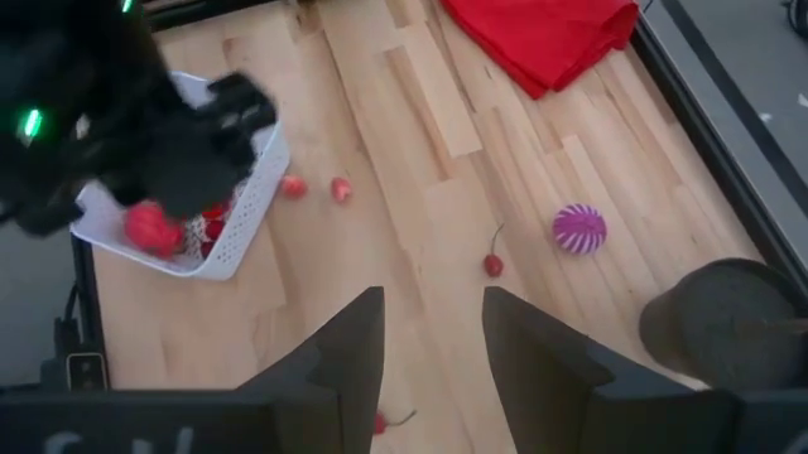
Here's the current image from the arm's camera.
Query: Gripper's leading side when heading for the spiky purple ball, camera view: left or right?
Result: right
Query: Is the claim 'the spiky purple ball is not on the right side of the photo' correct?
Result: no
